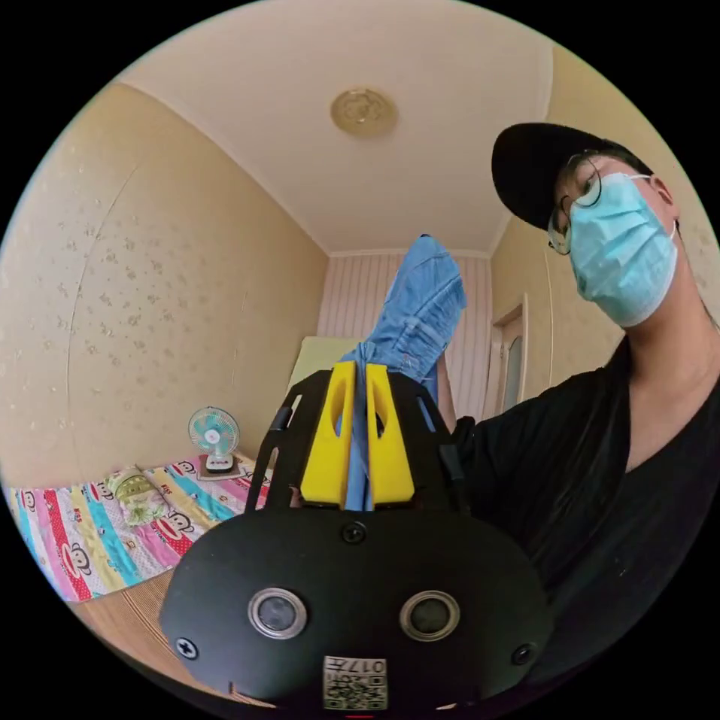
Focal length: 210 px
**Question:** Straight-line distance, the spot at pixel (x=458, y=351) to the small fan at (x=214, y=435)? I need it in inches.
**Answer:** Roughly 92.5 inches.

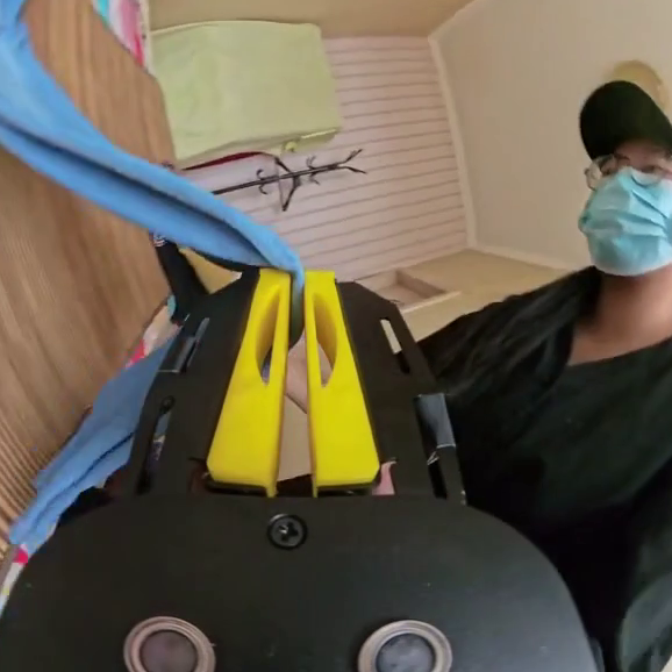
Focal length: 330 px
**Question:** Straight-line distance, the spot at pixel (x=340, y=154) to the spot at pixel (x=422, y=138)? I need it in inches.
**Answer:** Roughly 30.6 inches.

